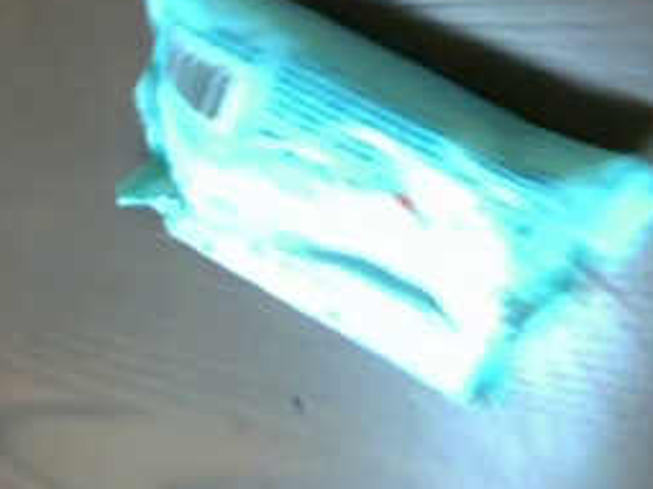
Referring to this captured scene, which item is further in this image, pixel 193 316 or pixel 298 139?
pixel 193 316

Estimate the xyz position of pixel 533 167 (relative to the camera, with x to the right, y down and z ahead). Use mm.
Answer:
(46, -17, 185)

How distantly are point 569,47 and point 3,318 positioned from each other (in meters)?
0.235

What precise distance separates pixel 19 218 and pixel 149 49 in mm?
93

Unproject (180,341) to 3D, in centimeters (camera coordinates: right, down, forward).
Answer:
(-5.0, 3.3, 28.8)

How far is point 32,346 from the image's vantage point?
0.321m

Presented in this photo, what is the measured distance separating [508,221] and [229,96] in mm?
72

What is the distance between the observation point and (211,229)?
0.223 meters

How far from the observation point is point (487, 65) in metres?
0.194

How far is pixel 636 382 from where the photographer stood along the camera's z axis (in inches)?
8.96

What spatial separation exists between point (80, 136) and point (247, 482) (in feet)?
0.476

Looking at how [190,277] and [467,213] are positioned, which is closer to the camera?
[467,213]

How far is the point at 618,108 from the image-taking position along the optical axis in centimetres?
18.9

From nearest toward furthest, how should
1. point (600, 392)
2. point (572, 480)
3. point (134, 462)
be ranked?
point (600, 392)
point (572, 480)
point (134, 462)

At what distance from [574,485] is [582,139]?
0.115m

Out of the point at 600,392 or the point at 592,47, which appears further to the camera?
the point at 600,392

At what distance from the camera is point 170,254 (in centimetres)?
26.7

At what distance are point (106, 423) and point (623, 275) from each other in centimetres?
21.0

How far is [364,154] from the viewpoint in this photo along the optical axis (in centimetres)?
19.2

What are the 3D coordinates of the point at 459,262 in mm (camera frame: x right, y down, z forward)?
(31, 4, 198)

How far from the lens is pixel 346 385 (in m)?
0.269

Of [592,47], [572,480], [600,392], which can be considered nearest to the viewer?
[592,47]

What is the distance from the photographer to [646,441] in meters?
0.237
